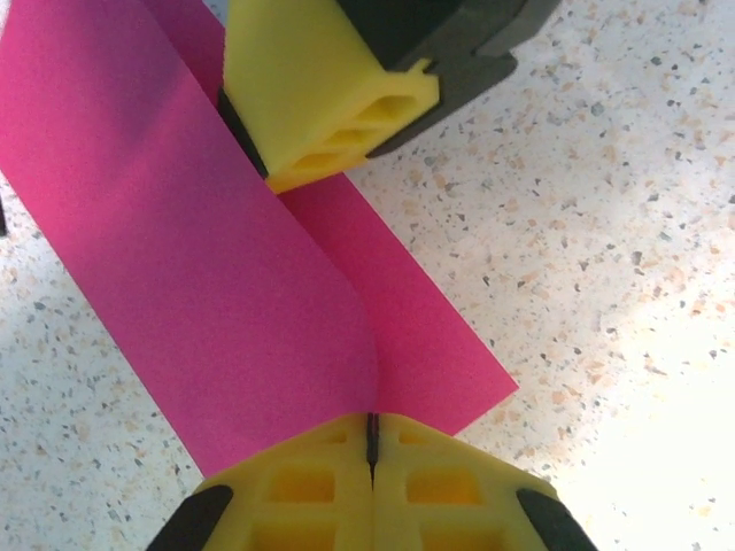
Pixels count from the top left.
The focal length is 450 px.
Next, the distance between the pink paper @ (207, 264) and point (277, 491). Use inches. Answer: 3.0 in or so.
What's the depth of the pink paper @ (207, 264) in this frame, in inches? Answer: Close to 5.0 in.
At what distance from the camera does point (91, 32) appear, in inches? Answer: Its depth is about 5.2 in.
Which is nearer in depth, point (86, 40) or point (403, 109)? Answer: I'd say point (403, 109).
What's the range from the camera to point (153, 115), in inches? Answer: Its depth is about 5.0 in.
